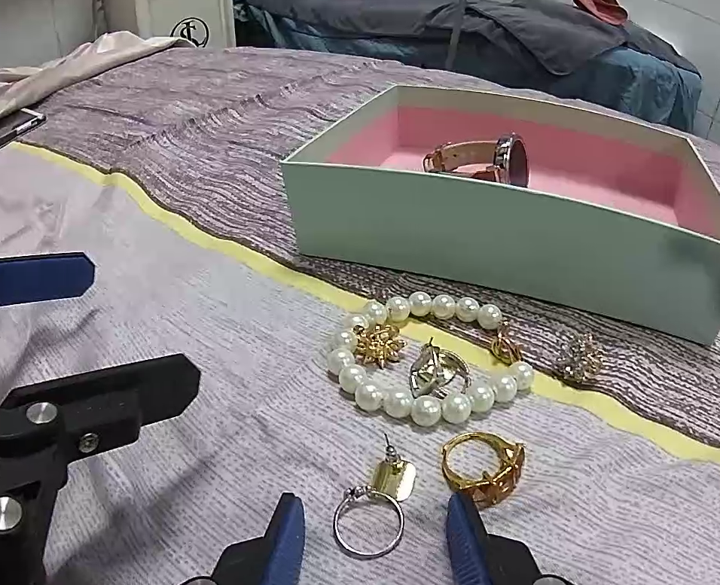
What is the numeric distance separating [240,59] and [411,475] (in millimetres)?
595

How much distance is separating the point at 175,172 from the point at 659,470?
1.041 ft

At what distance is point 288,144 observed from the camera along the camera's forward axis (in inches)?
12.56

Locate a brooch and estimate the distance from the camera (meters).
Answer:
[581,356], 0.159 meters

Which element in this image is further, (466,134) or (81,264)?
(466,134)

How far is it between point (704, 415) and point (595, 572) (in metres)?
0.081

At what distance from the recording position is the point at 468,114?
0.288m

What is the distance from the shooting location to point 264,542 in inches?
3.39

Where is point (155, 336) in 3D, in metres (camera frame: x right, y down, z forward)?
(-0.083, 0.015, 0.174)

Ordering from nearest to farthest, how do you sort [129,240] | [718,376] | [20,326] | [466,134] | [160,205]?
[718,376] → [20,326] → [129,240] → [160,205] → [466,134]

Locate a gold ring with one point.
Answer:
(485,468)

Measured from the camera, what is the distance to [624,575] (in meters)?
0.091

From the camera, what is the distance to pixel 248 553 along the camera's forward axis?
82mm

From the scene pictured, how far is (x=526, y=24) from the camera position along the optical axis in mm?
754

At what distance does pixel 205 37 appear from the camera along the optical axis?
1303mm

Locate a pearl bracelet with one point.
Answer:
[425, 411]

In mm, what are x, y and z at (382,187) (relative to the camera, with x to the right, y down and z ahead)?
(9, -42, 183)

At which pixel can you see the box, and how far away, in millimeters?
(498, 254), 180 millimeters

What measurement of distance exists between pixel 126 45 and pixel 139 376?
2.973 ft

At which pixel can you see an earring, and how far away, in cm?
[394,481], 12.3 cm

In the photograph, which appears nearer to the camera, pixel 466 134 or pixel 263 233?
pixel 263 233

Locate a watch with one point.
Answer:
[480,162]

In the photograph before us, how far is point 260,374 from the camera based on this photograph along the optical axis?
0.160 meters
